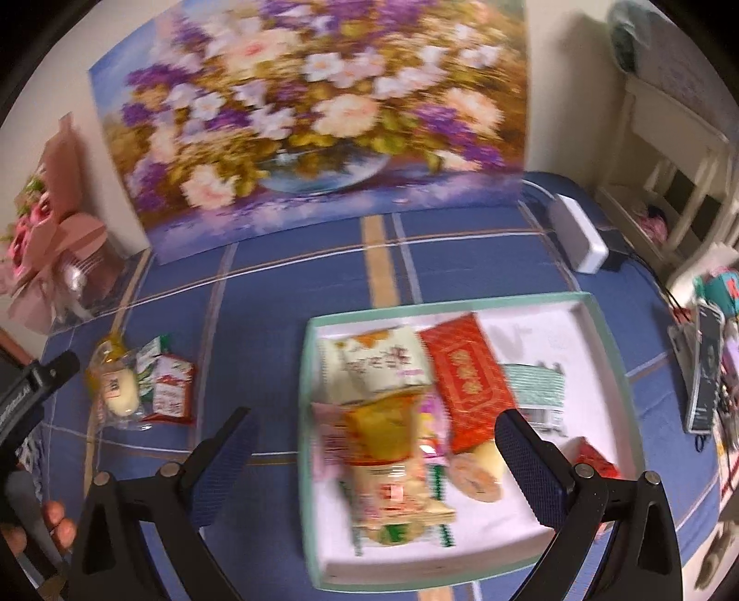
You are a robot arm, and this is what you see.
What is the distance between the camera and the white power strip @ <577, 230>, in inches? Roughly 11.1 inches.
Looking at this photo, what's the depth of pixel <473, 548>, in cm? Roughly 16.4 centimetres.
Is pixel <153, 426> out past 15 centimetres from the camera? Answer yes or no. Yes.
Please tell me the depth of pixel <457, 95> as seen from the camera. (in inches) Roughly 9.9 inches.
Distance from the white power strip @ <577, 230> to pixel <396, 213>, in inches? Roughly 9.8 inches.
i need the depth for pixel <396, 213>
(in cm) Roughly 37.2 centimetres.
